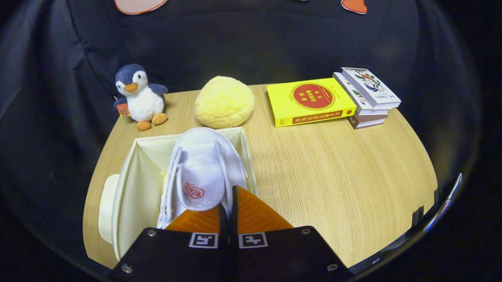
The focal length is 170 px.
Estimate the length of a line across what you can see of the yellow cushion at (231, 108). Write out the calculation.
Actual size ≈ 15.6 cm
Edge pixels: (200, 91), (249, 118)
Size in the image = √((249 − 200)² + (118 − 91)²) = 56 px
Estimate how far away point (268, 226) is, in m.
0.078
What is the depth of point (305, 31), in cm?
53.3
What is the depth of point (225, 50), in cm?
61.8
